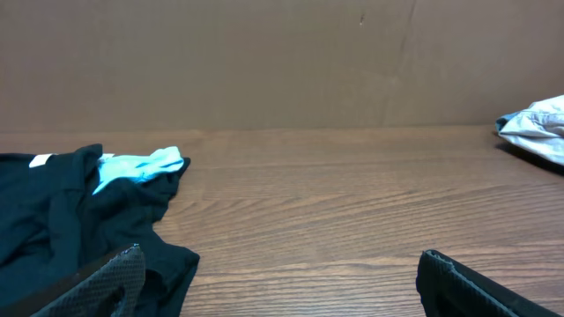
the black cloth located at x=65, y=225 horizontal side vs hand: left
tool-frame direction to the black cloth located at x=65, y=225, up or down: down
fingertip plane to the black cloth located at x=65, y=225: 5.9in
